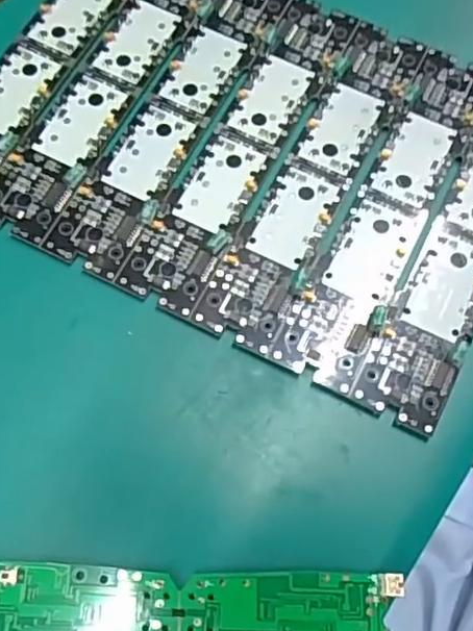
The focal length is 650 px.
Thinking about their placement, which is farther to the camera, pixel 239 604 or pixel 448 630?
pixel 448 630

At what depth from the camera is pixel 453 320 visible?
0.730 ft

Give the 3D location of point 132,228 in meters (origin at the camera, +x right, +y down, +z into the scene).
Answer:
(-0.037, -0.030, 0.229)

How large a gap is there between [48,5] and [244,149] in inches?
4.00

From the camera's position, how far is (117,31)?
266 millimetres

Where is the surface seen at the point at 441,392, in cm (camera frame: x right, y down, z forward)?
(6.6, 2.5, 21.2)

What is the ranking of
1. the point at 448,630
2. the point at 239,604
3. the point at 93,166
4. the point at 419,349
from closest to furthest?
the point at 239,604 < the point at 419,349 < the point at 93,166 < the point at 448,630

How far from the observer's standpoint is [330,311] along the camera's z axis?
0.222m

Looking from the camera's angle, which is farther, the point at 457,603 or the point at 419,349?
the point at 457,603

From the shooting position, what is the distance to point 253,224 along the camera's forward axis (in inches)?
9.19

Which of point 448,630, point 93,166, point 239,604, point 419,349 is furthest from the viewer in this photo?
point 448,630

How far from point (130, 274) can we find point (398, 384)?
96mm

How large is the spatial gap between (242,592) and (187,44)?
0.673ft

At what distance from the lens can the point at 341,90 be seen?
261mm

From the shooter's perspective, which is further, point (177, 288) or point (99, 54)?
point (99, 54)

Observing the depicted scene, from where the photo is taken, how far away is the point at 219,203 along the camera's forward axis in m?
0.236

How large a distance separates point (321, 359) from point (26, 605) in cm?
11.8

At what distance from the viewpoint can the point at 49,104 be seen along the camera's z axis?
0.249 meters

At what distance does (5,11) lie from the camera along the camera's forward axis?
0.874 ft

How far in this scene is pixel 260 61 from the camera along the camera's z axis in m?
0.263

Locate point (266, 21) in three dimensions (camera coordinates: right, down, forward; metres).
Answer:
(0.011, -0.115, 0.272)

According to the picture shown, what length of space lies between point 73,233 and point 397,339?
0.116 metres

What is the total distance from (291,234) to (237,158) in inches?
1.44
